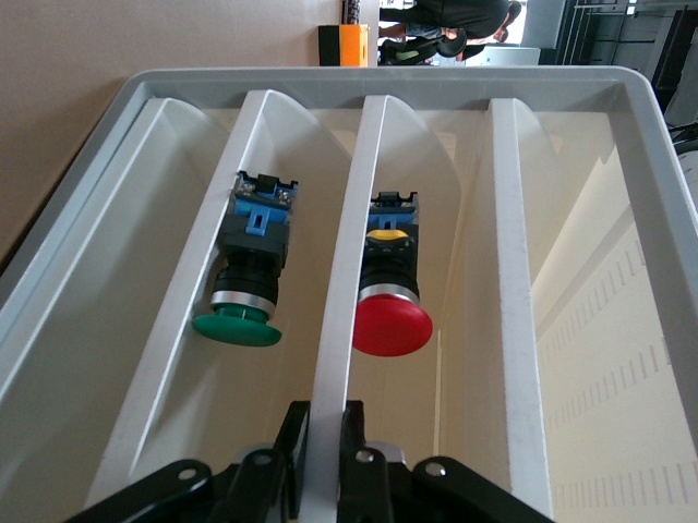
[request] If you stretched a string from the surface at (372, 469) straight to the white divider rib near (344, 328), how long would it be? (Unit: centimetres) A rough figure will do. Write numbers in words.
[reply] six centimetres
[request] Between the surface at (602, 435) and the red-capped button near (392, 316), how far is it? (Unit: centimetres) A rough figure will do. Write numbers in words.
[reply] fifteen centimetres
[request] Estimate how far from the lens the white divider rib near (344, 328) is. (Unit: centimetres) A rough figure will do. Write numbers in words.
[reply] sixteen centimetres
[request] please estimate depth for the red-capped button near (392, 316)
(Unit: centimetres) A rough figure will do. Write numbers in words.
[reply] eighteen centimetres
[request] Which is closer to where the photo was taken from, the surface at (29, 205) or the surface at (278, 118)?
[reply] the surface at (29, 205)
